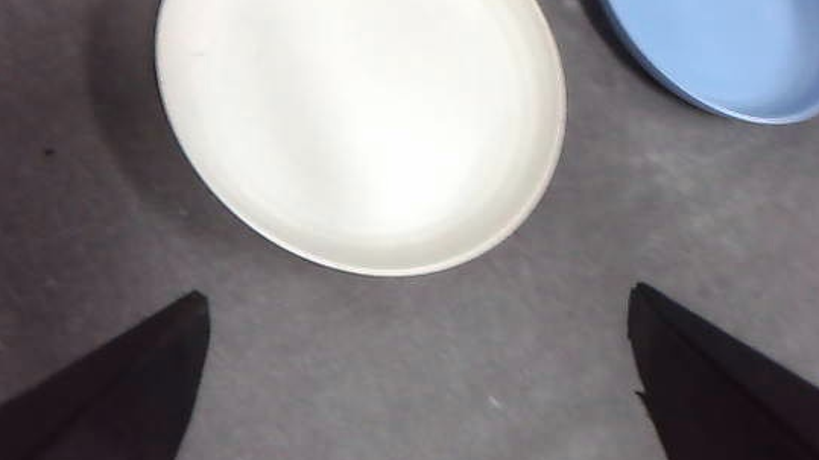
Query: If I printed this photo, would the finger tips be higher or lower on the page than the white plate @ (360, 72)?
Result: In the photo, the finger tips appear lower than the white plate @ (360, 72).
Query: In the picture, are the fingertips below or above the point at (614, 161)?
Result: In the picture, the fingertips are below the point at (614, 161).
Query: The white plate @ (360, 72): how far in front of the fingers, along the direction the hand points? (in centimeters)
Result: Something like 23.7 centimeters.
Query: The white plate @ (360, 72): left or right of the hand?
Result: Left, I think.
